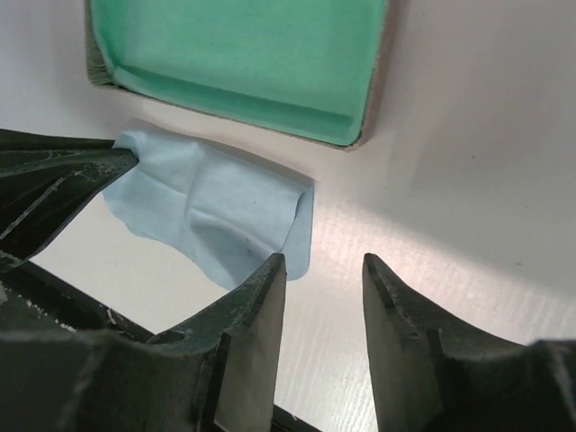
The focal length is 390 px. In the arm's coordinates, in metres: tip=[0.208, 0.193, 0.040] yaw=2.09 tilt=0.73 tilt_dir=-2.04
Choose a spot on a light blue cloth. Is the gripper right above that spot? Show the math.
Light blue cloth: pixel (202, 202)
Spot straight below the gripper: (358, 231)
Error right in the picture ≈ -0.093 m
Error up in the picture ≈ 0.004 m
Picture right, in the arm's axes = (cos(yaw), sin(yaw)) = (cos(2.09), sin(2.09)) = (-0.496, 0.868)
Picture up, in the arm's axes = (-sin(yaw), cos(yaw)) = (-0.868, -0.496)
Move = error right × picture right + error up × picture up = -0.093 × (-0.496, 0.868) + 0.004 × (-0.868, -0.496) = (0.043, -0.083) m
New position = tip + move = (0.208, 0.193) + (0.043, -0.083) = (0.251, 0.110) m
Length of the move = √(0.043² + (-0.083)²) = 0.093 m
Lined up (within 0.02 m)? 0.093 ≥ 0.02, so no
